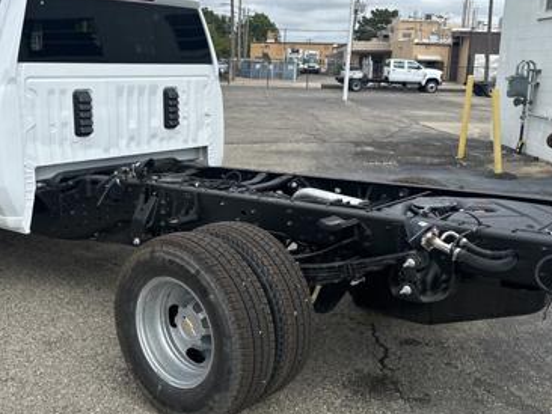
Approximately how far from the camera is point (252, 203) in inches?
151

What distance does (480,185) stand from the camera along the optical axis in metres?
10.3

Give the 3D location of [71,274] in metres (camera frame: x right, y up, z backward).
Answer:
(-1.61, -0.54, -5.41)

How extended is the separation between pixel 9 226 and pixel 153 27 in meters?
1.88

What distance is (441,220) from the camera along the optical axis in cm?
332

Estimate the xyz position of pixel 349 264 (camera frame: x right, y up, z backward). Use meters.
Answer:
(0.35, -0.28, -3.46)

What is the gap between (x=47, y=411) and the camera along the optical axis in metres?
3.34

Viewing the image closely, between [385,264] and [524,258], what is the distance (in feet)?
2.10

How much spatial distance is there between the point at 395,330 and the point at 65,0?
3.09m

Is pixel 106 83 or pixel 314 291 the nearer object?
pixel 314 291

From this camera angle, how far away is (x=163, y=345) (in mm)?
3488

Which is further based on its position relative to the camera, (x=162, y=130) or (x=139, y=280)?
(x=162, y=130)

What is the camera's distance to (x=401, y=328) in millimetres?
4698

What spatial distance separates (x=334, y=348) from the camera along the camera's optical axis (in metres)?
4.32

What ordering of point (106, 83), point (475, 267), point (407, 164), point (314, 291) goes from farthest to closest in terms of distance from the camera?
point (407, 164)
point (106, 83)
point (314, 291)
point (475, 267)

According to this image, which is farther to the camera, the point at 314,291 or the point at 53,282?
the point at 53,282

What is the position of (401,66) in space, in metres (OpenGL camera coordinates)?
(8.72, 9.81, -49.92)

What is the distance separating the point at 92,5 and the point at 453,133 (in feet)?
47.7

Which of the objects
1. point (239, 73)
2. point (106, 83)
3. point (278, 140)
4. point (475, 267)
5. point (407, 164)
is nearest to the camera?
point (475, 267)

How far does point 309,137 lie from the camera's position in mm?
15910

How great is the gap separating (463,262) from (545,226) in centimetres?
57

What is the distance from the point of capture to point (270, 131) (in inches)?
670

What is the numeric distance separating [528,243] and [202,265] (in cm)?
136
